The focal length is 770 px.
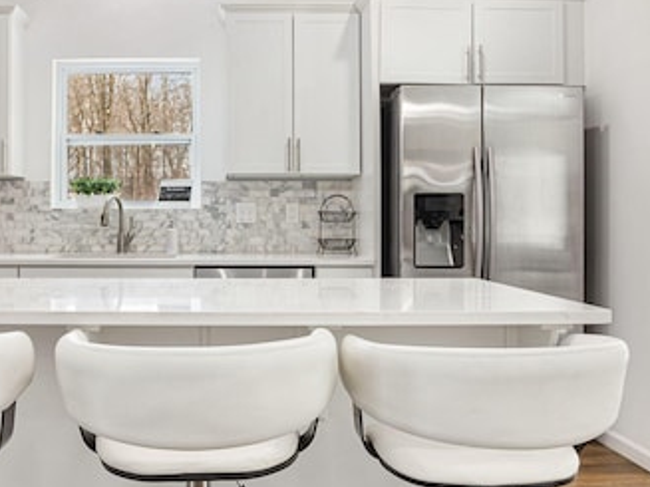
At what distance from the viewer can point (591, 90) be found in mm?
4328

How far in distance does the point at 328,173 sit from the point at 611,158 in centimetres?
141

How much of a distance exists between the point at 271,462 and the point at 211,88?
338 cm

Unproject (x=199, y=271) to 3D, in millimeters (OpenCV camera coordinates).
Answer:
(-654, 145, 3984)

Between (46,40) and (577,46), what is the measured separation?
2987 millimetres

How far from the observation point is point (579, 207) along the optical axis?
13.4 feet

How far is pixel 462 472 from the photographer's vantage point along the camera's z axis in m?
1.58

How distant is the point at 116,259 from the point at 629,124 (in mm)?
2594

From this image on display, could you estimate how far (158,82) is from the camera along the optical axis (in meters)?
4.62

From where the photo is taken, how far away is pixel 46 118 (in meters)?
4.41

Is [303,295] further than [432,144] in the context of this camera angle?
No

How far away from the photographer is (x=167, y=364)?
135cm

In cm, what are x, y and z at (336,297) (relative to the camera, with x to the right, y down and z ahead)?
(3, 15, 215)

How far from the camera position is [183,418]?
1.37 m

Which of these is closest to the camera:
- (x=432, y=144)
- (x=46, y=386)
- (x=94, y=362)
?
(x=94, y=362)

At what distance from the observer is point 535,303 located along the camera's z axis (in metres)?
2.10

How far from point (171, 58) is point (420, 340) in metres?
2.97

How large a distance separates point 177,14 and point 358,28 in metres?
1.08

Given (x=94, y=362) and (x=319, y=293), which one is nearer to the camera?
(x=94, y=362)

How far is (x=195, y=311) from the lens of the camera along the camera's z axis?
69.5 inches

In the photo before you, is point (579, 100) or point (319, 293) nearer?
point (319, 293)

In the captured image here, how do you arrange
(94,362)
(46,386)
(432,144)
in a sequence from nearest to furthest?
(94,362)
(46,386)
(432,144)

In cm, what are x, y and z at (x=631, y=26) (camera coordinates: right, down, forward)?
(143, -103, 393)
